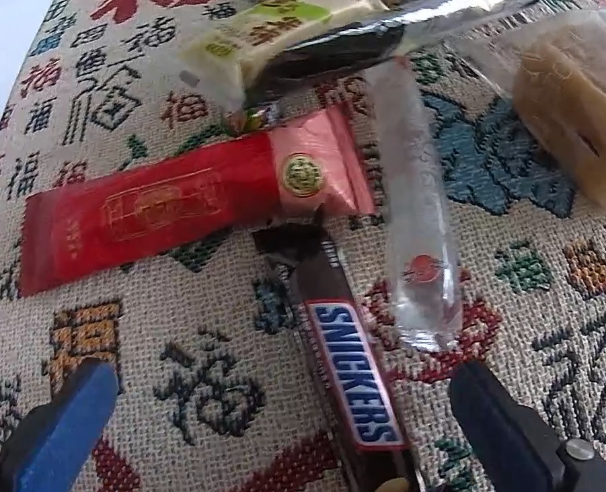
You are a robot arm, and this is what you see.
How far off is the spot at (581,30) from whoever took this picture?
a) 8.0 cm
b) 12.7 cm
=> b)
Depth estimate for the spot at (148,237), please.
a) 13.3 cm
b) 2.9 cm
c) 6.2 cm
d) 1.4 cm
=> a)
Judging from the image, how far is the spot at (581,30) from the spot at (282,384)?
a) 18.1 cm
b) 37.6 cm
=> a)
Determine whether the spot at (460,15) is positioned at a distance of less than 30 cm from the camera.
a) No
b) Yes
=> b)
